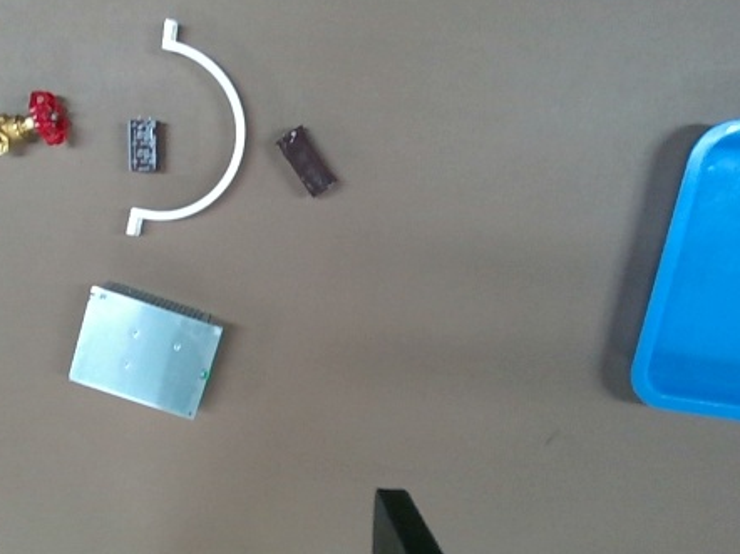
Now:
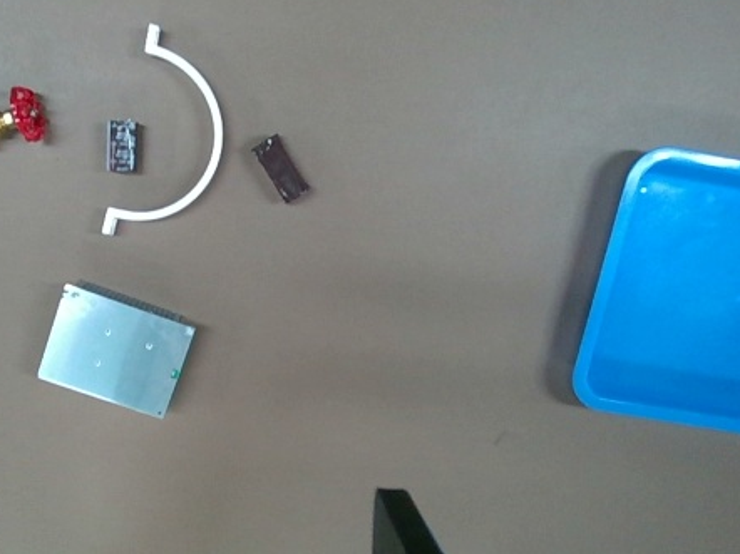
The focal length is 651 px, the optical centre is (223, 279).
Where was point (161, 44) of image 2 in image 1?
[179, 39]
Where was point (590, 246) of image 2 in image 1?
[649, 231]
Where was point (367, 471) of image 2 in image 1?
[408, 472]
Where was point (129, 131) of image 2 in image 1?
[150, 130]
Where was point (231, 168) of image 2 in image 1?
[256, 162]
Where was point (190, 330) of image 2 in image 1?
[217, 330]
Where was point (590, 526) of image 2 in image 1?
[655, 531]
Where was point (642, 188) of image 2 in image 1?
[708, 165]
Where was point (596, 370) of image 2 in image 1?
[658, 365]
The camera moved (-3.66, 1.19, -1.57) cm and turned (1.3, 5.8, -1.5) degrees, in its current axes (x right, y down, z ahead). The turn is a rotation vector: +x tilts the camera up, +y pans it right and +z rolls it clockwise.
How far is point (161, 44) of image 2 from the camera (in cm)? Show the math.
Match in image 1: (179, 39)
Lens distortion: small
Corrected for the turn = (179, 39) rotated by (-1.3, -5.8, 1.5) degrees = (119, 51)
Shift in x = 119 − 161 = -42 px
Pixels from centre = 119 − 223 = -104 px
Depth = (focal length × move right − pixels from centre × move ahead) ÷ shift = (651 × (-3.66) − (-104) × (-1.57)) ÷ (-42) = (-2382.66 − 163.28) ÷ (-42) = -2545.94 ÷ (-42) = 60.6 cm
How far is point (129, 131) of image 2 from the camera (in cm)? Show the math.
Match in image 1: (150, 130)
Lens distortion: small
Corrected for the turn = (150, 130) rotated by (-1.3, -5.8, 1.5) degrees = (87, 140)
Shift in x = 87 − 129 = -42 px
Pixels from centre = 87 − 223 = -136 px
Depth = (focal length × move right − pixels from centre × move ahead) ÷ shift = (651 × (-3.66) − (-136) × (-1.57)) ÷ (-42) = (-2382.66 − 213.52) ÷ (-42) = -2596.18 ÷ (-42) = 61.8 cm
